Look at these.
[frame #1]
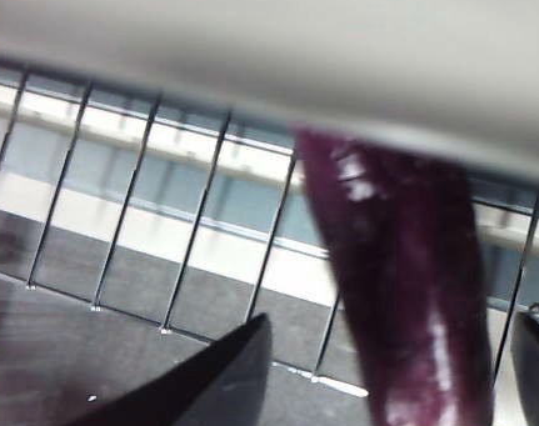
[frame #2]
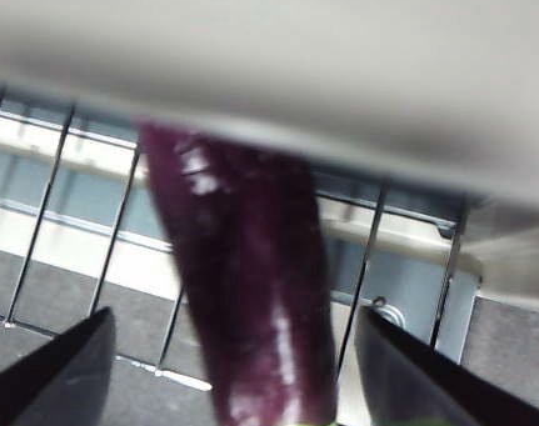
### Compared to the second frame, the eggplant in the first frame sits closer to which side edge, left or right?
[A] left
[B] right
B

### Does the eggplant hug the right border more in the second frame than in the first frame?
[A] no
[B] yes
A

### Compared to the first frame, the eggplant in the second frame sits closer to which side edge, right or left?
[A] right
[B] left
B

